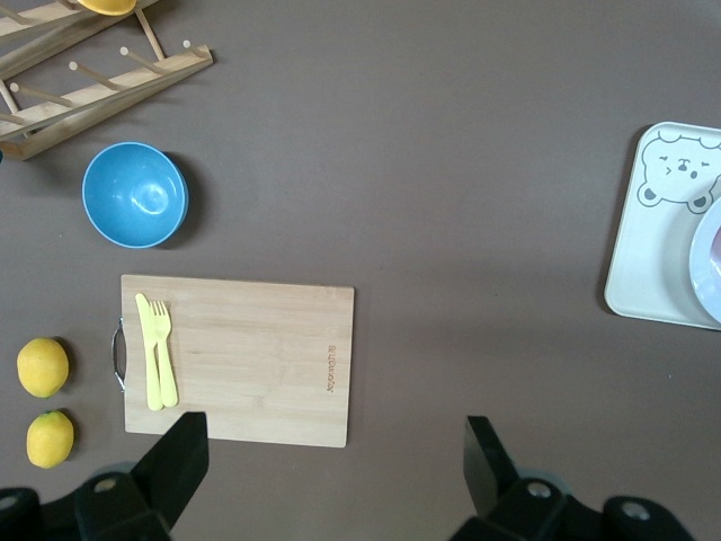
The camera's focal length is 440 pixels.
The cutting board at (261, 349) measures 32 centimeters across.
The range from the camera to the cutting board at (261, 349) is 62 centimeters.
